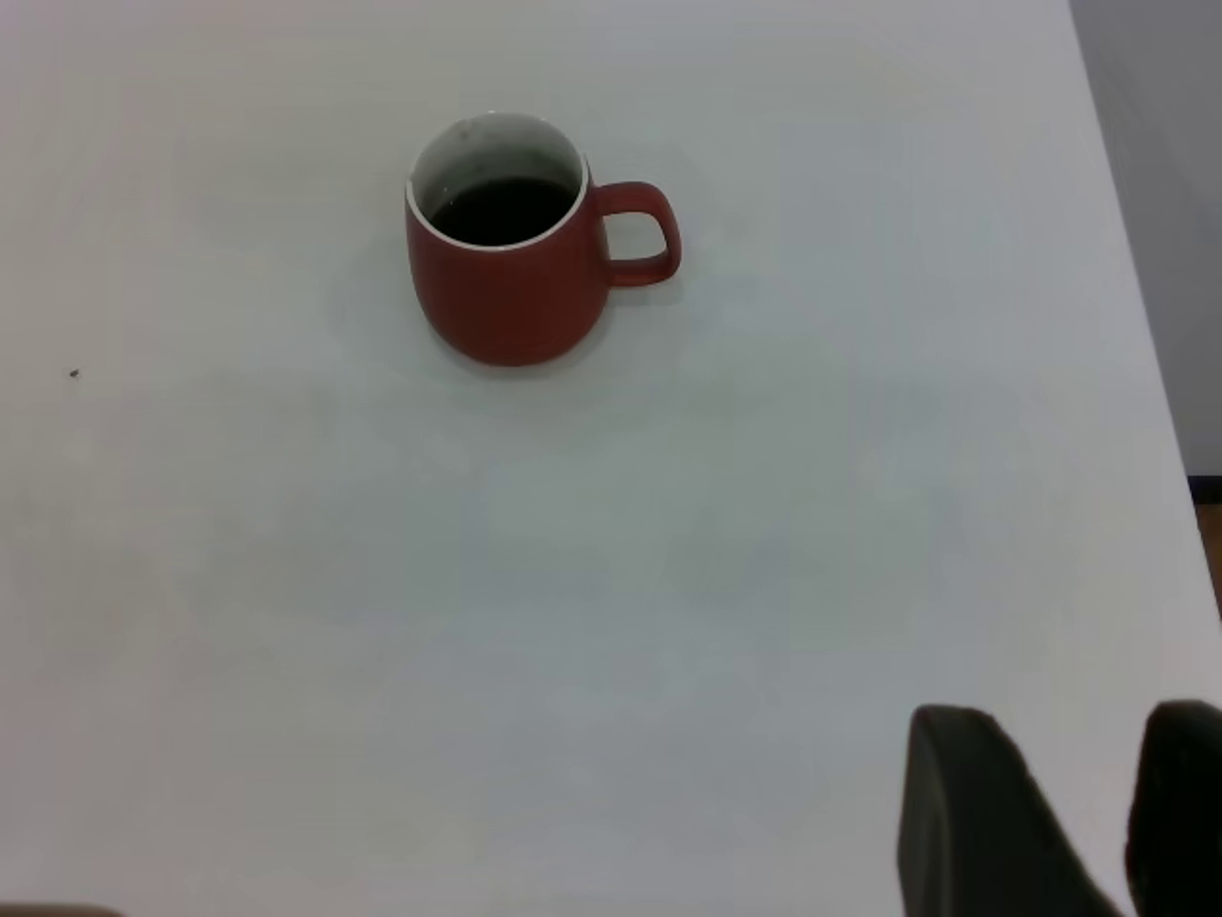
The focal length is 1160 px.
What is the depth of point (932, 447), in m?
0.538
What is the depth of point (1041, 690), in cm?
48.0
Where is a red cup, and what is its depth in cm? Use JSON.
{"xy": [499, 289], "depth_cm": 51.0}
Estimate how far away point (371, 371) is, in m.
0.568
